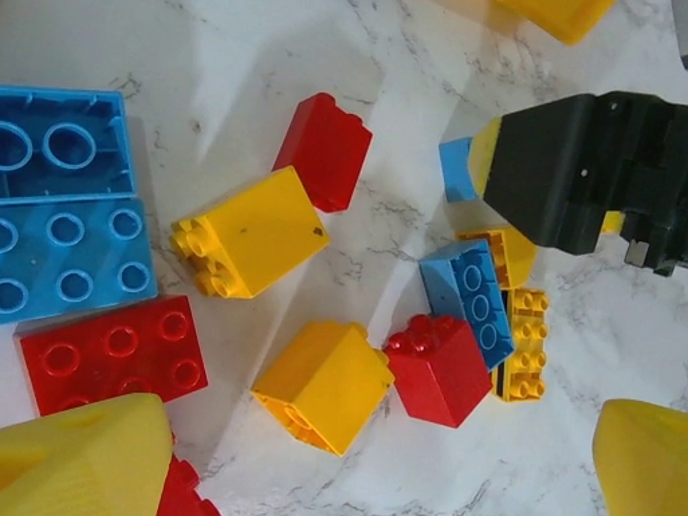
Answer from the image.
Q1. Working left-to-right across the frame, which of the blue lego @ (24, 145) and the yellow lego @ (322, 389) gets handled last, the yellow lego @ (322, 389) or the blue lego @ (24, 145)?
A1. the yellow lego

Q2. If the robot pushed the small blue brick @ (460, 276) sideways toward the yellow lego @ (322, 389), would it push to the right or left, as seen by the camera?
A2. left

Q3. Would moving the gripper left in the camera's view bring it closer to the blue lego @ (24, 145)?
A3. yes

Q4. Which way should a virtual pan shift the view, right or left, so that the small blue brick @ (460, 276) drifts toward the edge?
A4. left

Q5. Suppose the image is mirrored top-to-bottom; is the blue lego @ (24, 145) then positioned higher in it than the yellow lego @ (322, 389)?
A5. no

